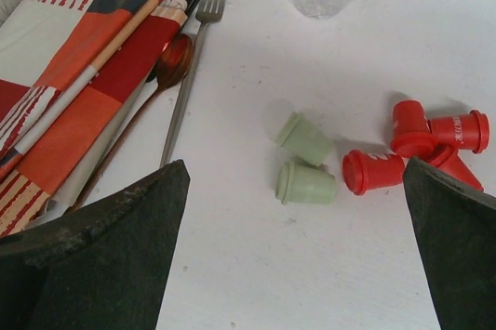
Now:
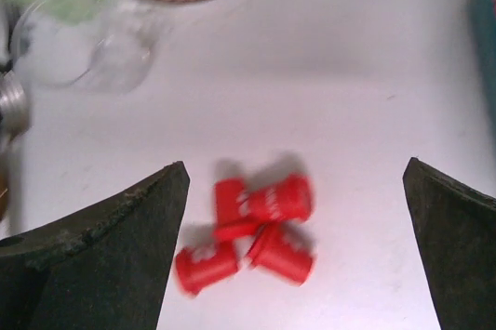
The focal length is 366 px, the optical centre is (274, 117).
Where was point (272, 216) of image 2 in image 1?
[456, 136]
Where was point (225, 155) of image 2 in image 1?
[400, 90]
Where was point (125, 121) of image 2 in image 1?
[312, 40]
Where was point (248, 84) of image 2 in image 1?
[430, 41]
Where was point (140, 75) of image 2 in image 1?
[337, 8]
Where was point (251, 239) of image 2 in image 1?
hidden
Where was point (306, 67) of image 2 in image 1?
[483, 42]
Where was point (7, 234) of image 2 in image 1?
[171, 101]
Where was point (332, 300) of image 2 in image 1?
hidden
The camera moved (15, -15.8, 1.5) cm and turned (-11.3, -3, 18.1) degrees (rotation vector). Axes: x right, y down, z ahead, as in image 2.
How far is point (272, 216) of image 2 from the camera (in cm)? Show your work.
Same point in image 1: (456, 136)
Lens distortion: small
With the camera's turn undone = (456, 136) rotated by (11.3, 3, -18.1) degrees = (470, 0)
Shift in y = 0 − 216 = -216 px
Pixels from centre = 0 − 117 = -117 px
Depth = (focal length × move down − pixels from centre × move ahead) / shift = (366 × (-15.8) − (-117) × 1.5) / (-216) = (-5782.8 − (-175.5)) / (-216) = -5607.3 / (-216) = 26.0 cm
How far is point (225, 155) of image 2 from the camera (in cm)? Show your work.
Same point in image 1: (400, 90)
Lens distortion: small
With the camera's turn undone = (400, 90) rotated by (11.3, 3, -18.1) degrees = (400, -29)
Shift in y = -29 − 155 = -184 px
Pixels from centre = -29 − 117 = -146 px
Depth = (focal length × move down − pixels from centre × move ahead) / shift = (366 × (-15.8) − (-146) × 1.5) / (-184) = (-5782.8 − (-219)) / (-184) = -5563.8 / (-184) = 30.2 cm
